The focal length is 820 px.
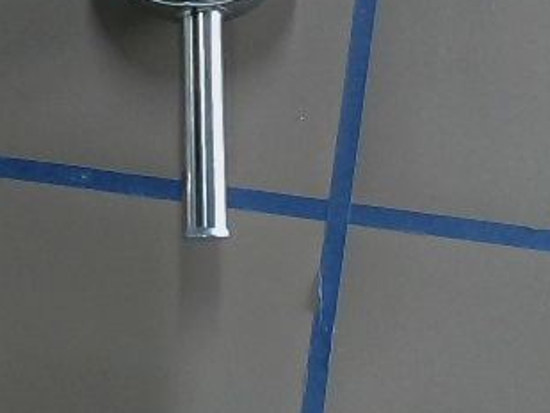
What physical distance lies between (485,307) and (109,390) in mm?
174

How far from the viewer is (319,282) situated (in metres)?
0.380

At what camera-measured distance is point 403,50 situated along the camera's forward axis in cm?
38.2

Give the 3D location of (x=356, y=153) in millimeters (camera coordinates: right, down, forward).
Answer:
(38, -24, 381)

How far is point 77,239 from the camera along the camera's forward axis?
1.232 ft

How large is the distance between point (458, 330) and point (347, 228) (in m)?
0.067

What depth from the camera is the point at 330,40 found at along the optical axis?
0.381 metres

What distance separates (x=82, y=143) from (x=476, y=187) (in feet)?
0.597

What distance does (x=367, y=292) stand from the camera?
0.381 meters

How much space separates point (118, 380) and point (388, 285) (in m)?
0.130

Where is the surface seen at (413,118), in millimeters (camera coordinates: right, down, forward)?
(64, -41, 382)

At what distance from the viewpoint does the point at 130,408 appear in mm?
376

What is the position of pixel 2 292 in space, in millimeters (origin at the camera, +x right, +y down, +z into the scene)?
(-125, 40, 374)

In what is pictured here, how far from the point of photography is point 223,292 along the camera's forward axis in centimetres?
37.8

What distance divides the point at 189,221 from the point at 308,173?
0.251 ft

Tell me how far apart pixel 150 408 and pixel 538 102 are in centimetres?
22.6

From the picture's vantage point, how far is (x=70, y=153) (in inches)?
14.78

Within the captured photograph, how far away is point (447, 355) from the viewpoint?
0.382 m
